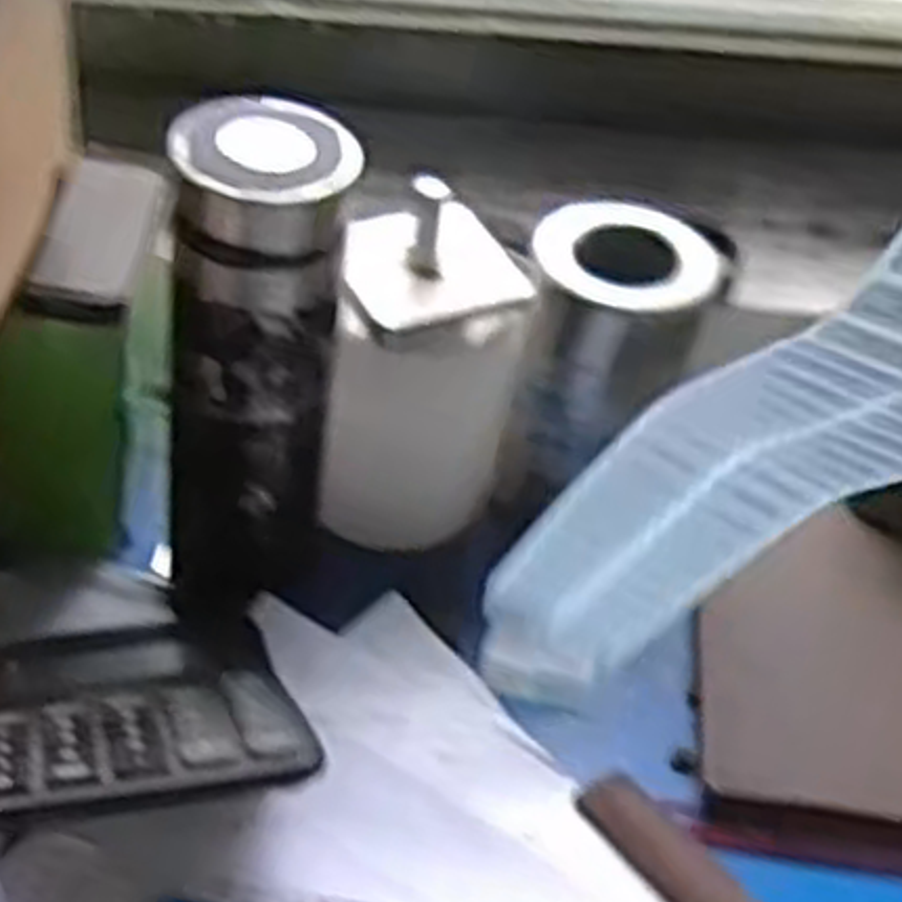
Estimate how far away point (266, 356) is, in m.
0.545
